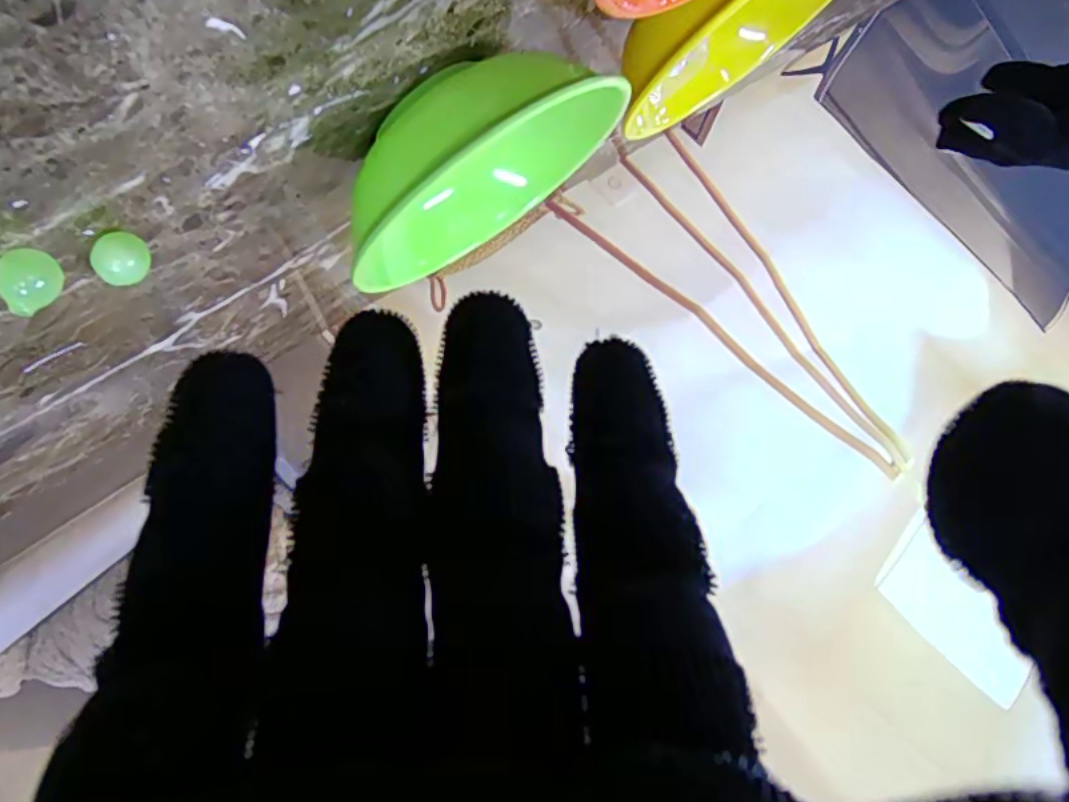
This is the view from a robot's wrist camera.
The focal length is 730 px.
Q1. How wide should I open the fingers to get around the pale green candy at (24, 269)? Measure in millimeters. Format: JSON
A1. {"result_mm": 20}

